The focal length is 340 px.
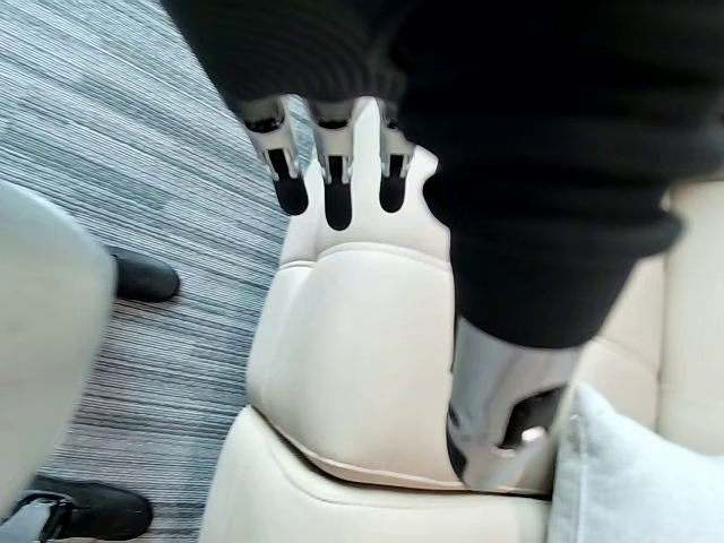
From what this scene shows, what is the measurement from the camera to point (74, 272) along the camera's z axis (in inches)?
10.68

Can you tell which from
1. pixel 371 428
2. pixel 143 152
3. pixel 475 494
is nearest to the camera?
pixel 371 428

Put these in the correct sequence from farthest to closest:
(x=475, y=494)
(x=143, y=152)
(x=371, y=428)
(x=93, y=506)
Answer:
(x=143, y=152)
(x=93, y=506)
(x=475, y=494)
(x=371, y=428)

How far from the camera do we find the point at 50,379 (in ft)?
0.836

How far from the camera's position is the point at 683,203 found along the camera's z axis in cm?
61.9

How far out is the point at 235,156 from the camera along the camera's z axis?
60.1 cm

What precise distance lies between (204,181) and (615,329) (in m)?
0.668

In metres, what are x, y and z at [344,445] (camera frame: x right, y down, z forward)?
(-0.023, 0.136, 0.281)

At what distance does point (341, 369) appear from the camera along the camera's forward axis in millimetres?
297

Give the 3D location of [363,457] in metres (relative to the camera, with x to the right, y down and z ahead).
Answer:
(-0.008, 0.144, 0.277)

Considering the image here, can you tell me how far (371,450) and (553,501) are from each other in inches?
9.04

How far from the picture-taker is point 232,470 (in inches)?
16.22

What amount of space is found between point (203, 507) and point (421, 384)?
1.562 ft

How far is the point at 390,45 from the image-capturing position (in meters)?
0.060

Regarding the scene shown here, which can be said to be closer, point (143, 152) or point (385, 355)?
point (385, 355)

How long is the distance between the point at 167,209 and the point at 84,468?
0.386 metres

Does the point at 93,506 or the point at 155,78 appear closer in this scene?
the point at 93,506

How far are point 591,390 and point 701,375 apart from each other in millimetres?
344

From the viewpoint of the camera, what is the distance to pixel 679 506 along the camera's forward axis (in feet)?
0.972

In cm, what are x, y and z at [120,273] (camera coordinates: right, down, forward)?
(-35.4, -1.0, 47.7)

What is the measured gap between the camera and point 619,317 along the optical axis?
47.8cm

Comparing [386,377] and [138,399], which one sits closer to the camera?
[386,377]

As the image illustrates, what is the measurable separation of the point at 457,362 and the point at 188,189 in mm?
600
